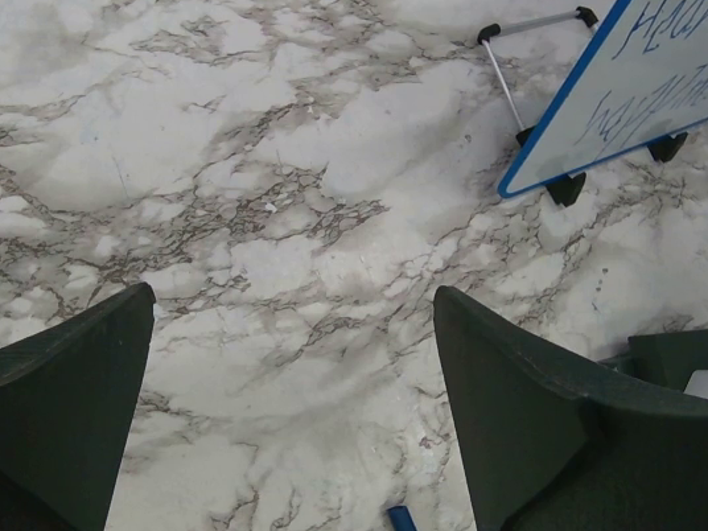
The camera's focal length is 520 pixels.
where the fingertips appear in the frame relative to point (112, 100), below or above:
below
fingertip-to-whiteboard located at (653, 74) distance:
13.6 inches
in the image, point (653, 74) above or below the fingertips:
above
